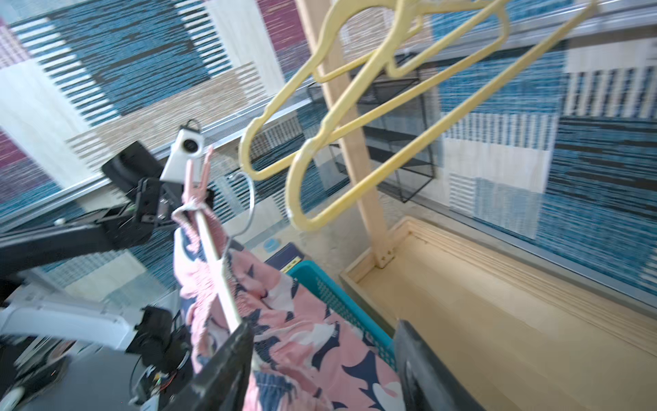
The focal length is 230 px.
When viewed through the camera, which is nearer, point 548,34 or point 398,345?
point 398,345

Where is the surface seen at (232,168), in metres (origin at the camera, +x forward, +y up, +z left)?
(0.795, 0.114, 0.319)

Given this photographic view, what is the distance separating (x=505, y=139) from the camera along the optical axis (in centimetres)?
46.0

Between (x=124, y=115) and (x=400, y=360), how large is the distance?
0.827 meters

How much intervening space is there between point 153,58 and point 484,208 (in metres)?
0.930

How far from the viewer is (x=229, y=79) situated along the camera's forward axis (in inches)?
27.84

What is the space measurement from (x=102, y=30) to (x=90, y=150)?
0.275 meters

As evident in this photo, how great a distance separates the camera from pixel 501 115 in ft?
1.461

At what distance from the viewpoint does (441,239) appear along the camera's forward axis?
537 mm

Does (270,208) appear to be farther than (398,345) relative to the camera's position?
Yes

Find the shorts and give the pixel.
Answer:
(302, 338)

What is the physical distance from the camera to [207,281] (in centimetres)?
22.9

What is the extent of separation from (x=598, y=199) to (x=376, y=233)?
0.370 m

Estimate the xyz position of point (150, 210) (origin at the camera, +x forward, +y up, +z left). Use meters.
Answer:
(0.357, -0.009, 0.271)

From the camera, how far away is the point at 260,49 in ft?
2.363

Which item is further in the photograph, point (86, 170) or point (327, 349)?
point (86, 170)

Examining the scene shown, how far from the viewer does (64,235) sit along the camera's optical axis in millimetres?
394

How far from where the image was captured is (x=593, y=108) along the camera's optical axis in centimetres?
33.6
